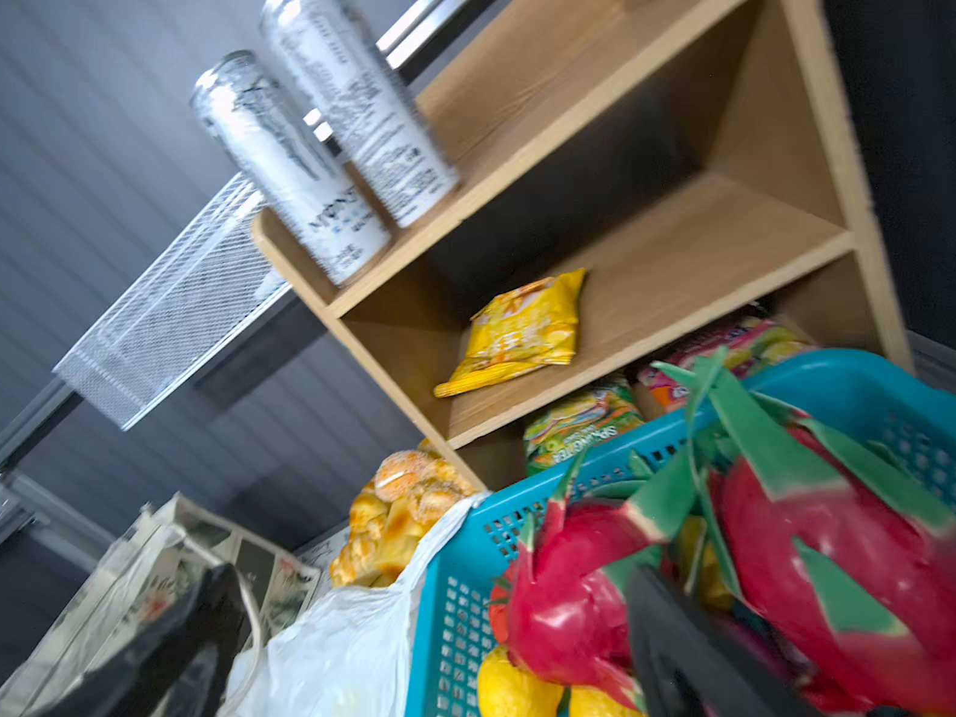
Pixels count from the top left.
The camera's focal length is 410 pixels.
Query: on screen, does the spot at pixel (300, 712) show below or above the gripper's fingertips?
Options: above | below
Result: below
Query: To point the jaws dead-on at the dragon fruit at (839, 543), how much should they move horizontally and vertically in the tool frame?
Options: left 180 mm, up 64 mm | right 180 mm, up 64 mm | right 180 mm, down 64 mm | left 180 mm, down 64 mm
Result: right 180 mm, down 64 mm
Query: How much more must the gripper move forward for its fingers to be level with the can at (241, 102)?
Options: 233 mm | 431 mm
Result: 233 mm
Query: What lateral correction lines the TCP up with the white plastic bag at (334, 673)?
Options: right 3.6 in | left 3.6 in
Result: left 3.6 in
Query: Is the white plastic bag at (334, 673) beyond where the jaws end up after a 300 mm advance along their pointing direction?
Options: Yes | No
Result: No
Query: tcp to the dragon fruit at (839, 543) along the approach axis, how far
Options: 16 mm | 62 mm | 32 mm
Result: 62 mm
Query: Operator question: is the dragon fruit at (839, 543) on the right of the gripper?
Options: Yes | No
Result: Yes
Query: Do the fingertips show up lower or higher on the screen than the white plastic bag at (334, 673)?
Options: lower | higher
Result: higher
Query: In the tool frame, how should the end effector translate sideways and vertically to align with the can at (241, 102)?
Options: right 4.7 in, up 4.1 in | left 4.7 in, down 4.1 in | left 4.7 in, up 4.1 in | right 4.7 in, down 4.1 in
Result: left 4.7 in, up 4.1 in
